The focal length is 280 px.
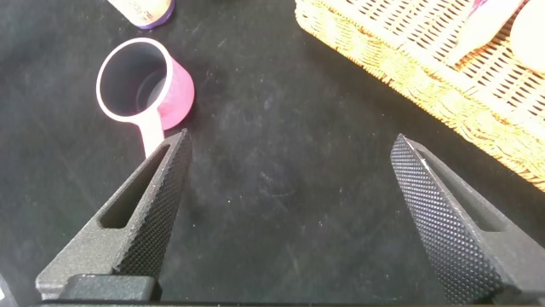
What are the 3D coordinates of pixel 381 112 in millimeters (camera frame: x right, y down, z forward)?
(104, -41, 258)

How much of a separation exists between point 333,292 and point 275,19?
28.3 centimetres

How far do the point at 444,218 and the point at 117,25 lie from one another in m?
0.429

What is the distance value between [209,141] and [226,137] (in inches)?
0.79

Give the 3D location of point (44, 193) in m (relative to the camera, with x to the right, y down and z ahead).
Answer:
(-0.286, 0.047, 0.345)

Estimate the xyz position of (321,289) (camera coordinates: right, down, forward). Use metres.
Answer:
(0.045, 0.117, 0.243)

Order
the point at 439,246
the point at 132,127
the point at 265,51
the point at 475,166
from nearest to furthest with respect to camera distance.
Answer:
1. the point at 439,246
2. the point at 475,166
3. the point at 265,51
4. the point at 132,127

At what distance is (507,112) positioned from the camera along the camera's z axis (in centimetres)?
17.2

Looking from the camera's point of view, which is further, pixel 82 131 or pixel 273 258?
pixel 82 131

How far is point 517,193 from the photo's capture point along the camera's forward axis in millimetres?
219

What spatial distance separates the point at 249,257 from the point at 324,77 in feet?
0.631

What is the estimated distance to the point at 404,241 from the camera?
0.234m

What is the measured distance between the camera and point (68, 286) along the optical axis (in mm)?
64

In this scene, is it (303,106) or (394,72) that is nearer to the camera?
(394,72)

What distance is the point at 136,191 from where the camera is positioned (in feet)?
0.312

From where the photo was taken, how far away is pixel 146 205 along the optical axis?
0.088 metres

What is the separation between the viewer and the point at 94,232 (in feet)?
0.255

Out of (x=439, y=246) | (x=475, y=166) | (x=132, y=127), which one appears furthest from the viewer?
(x=132, y=127)

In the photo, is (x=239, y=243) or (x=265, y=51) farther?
(x=265, y=51)

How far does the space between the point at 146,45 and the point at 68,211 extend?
22.0 centimetres

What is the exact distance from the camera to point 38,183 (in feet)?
1.149

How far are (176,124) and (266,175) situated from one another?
121 mm

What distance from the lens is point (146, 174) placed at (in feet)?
0.332
